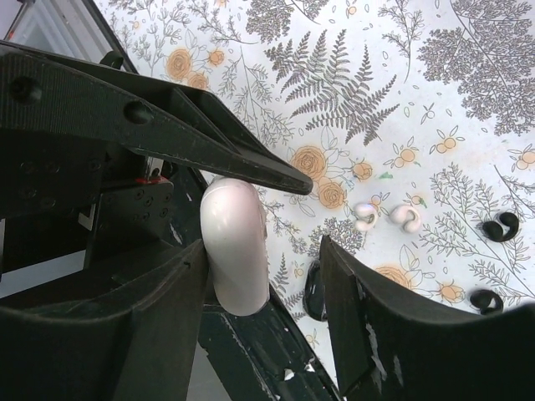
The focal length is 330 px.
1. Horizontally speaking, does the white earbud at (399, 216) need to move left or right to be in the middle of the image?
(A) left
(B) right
(A)
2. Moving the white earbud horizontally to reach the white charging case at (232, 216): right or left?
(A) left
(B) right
(A)
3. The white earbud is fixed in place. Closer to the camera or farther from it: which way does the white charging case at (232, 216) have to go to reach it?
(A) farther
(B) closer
(A)
